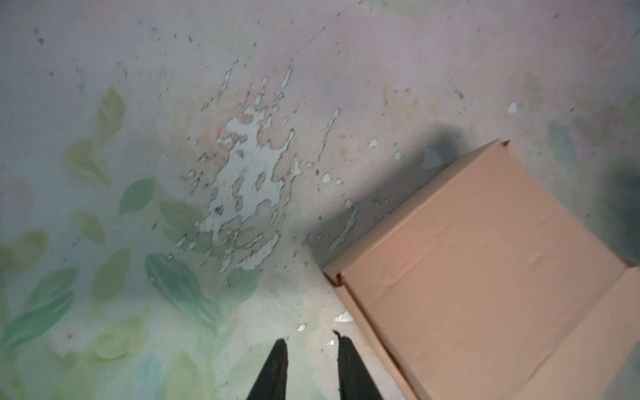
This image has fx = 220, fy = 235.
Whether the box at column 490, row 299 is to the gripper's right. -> Yes
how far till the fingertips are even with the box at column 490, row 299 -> Approx. 3.2 centimeters
